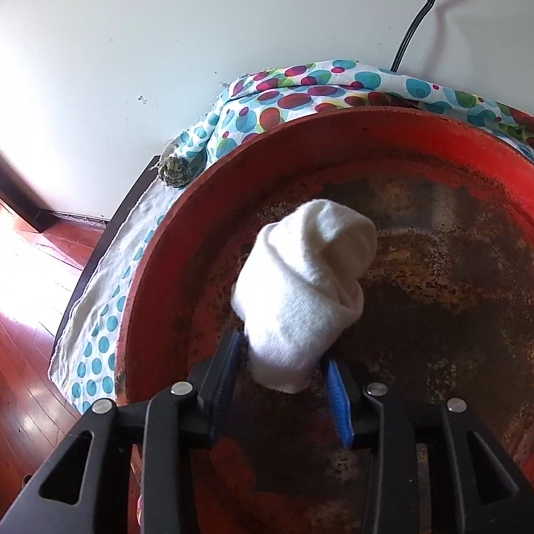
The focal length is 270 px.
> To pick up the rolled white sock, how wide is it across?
I'd put it at 5.5 centimetres.
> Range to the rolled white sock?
10.4 centimetres.
